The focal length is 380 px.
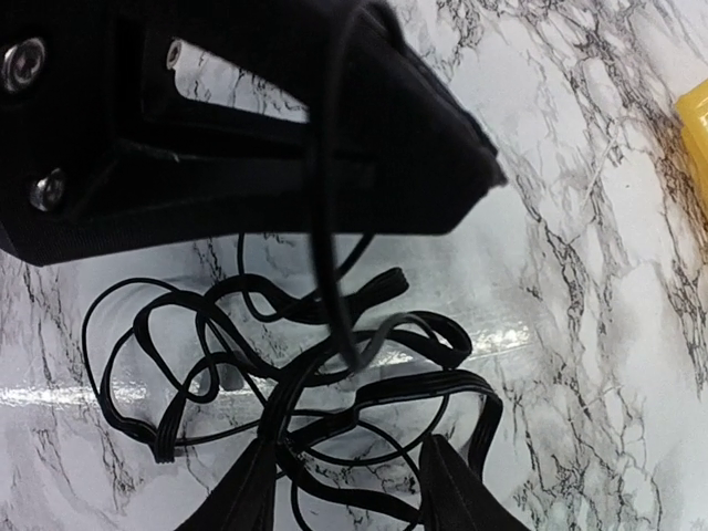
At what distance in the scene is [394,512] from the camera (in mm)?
118

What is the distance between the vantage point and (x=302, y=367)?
4.99 inches

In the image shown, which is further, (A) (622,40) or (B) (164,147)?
(A) (622,40)

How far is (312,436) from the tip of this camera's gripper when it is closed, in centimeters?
3.2

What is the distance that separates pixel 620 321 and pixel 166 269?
0.611 ft

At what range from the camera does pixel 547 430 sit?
12.3 cm

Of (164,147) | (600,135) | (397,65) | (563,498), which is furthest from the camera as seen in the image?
(600,135)

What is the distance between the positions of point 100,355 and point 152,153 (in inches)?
4.54

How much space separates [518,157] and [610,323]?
0.080 meters

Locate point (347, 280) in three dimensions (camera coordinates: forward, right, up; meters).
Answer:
(0.136, 0.001, -0.006)

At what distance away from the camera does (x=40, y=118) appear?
37 mm

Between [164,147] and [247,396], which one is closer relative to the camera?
[164,147]

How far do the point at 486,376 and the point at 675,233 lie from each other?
0.124 metres

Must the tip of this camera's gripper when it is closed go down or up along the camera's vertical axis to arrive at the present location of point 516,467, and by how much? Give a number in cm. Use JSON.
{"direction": "down", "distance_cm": 2.5}

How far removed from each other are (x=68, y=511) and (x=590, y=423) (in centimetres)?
23.1

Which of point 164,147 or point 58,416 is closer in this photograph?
point 164,147

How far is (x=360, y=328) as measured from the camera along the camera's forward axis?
132 mm

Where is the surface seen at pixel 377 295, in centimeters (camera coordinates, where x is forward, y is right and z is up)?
(13.4, 1.2, -1.2)

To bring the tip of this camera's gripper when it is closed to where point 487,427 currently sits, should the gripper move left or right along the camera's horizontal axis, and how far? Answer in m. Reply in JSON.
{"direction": "right", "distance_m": 0.051}

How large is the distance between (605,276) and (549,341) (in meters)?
0.040

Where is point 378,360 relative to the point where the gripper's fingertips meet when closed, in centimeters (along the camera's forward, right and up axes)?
(3.7, 1.1, 1.8)

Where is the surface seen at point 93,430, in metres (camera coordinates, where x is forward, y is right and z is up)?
(0.125, -0.105, -0.070)

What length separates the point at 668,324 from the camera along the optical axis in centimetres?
12.9

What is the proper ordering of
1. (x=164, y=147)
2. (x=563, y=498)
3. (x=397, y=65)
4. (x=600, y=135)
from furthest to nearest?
(x=600, y=135), (x=563, y=498), (x=164, y=147), (x=397, y=65)

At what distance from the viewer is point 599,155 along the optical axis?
0.146 meters

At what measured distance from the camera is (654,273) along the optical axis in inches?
5.27

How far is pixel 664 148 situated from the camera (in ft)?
0.482
